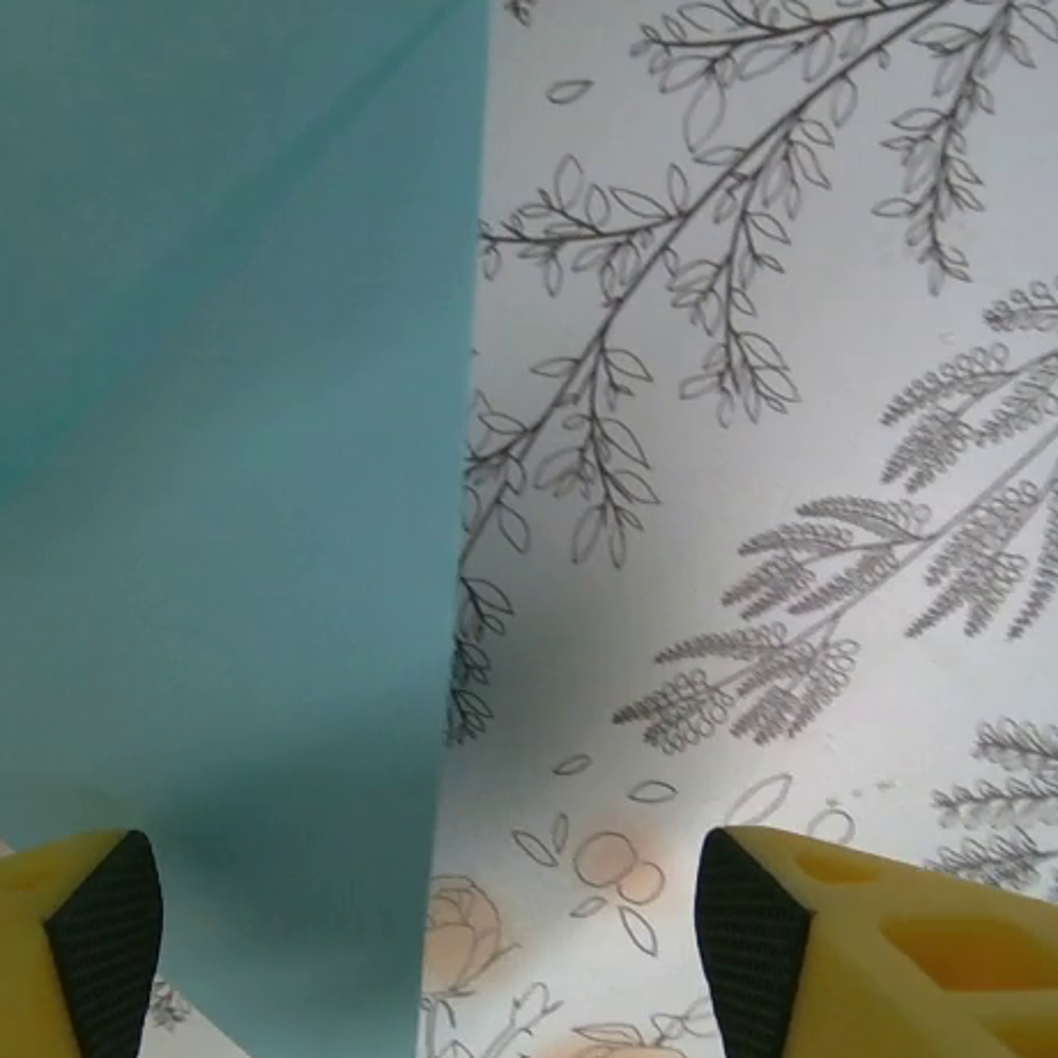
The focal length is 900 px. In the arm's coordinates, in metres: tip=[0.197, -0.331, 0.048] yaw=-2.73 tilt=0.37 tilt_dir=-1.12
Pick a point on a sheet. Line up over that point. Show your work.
Sheet: at (127, 449)
Going straight down, the gripper lands at: (428, 764)
Gap right in the picture ≈ -0.041 m
Gap up in the picture ≈ 0.045 m
Picture right, in the arm's axes = (cos(yaw), sin(yaw)) = (cos(-2.73), sin(-2.73)) = (-0.916, -0.400)
Picture up, in the arm's axes = (-sin(yaw), cos(yaw)) = (0.400, -0.916)
Move = gap right × picture right + gap up × picture up = -0.041 × (-0.916, -0.400) + 0.045 × (0.400, -0.916) = (0.056, -0.025) m
Target = tip + move = (0.197, -0.331) + (0.056, -0.025) = (0.253, -0.356) m
Length of the move = √(0.056² + (-0.025)²) = 0.061 m
Lined up before the move (within 0.02 m)? 0.061 ≥ 0.02, so no
